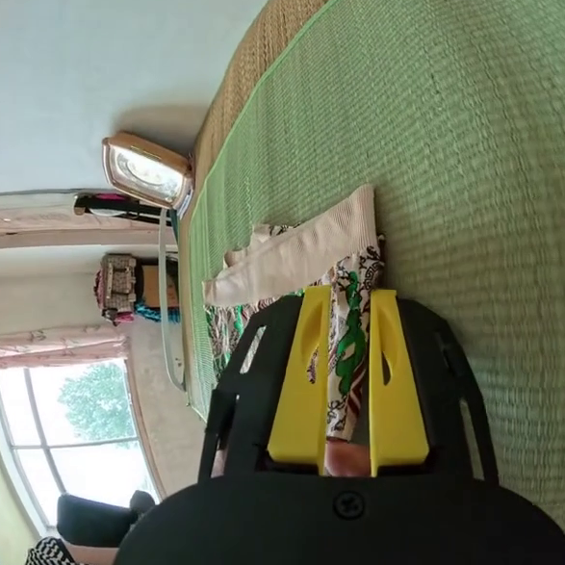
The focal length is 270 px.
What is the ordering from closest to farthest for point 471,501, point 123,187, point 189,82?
point 471,501, point 189,82, point 123,187

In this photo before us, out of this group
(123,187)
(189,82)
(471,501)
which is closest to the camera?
(471,501)

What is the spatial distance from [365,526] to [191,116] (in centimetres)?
119.0

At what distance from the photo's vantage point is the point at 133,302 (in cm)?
264.7

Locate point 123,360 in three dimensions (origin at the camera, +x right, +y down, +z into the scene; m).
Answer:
(-2.113, 0.950, 3.219)

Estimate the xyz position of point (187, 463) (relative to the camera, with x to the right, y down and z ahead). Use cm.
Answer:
(-147.0, 243.9, 324.4)

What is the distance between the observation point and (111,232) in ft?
7.45

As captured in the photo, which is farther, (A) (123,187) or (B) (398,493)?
(A) (123,187)

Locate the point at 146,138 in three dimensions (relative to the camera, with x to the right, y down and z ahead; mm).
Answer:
(-604, -599, 1022)

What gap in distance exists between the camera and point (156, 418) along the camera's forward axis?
3233 millimetres

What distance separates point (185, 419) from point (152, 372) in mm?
755

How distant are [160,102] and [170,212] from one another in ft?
2.12

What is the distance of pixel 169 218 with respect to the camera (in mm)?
1433

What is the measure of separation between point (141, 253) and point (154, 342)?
128.8cm

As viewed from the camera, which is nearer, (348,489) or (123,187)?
(348,489)

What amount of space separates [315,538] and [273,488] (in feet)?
0.04

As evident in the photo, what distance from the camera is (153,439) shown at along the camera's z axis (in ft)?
10.32

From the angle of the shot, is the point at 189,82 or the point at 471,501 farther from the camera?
the point at 189,82

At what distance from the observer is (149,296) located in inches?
109.08

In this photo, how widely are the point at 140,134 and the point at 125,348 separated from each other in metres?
2.98

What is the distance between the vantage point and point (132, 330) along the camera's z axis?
329.4 centimetres

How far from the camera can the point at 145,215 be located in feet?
4.99

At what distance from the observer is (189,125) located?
98.4cm
